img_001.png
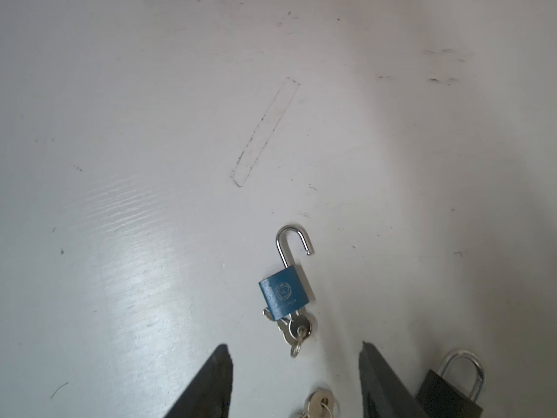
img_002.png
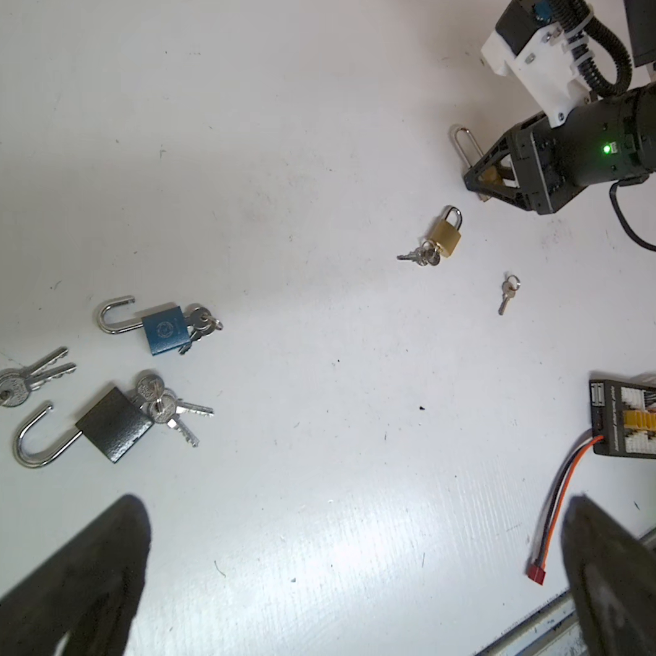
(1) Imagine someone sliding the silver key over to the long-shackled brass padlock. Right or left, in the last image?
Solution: right
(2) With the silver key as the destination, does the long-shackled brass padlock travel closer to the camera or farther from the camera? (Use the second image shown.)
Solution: closer
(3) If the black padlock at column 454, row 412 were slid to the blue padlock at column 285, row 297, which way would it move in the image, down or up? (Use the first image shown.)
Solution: up
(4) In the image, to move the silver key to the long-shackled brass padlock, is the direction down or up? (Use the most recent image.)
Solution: up
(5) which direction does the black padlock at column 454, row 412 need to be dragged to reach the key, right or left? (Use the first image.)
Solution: left
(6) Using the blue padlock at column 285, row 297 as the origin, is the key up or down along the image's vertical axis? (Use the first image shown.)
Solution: down
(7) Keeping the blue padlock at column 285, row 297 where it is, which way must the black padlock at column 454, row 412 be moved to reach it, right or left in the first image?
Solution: left
